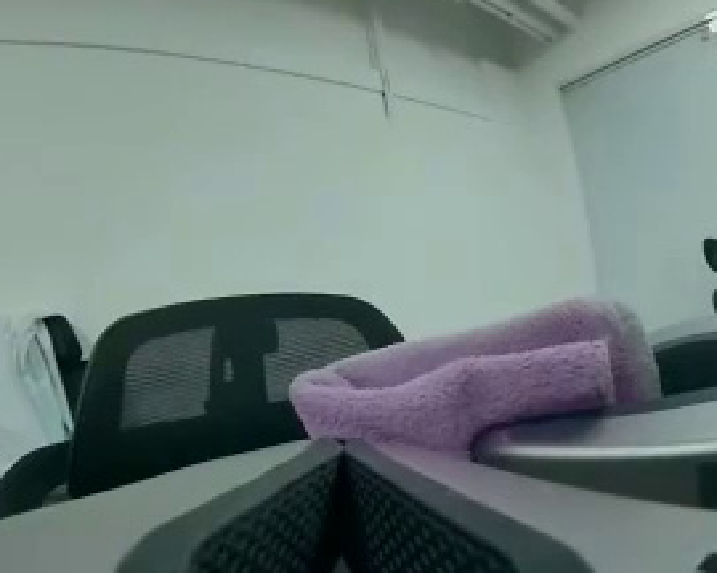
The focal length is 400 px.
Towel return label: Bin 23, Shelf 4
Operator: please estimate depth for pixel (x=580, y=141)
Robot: 2377 mm
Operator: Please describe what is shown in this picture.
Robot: A fluffy purple cloth rests on a grey surface in front of a gripper, with a black mesh-backed office chair and a pale wall behind it.
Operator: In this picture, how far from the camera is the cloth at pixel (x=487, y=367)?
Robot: 111 mm
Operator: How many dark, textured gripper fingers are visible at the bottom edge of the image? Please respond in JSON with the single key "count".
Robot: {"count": 2}
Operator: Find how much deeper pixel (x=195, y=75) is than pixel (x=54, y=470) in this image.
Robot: 1084 mm
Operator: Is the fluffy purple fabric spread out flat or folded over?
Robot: Folded over
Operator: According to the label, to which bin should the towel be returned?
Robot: Bin 23
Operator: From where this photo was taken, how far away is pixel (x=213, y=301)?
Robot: 392 mm
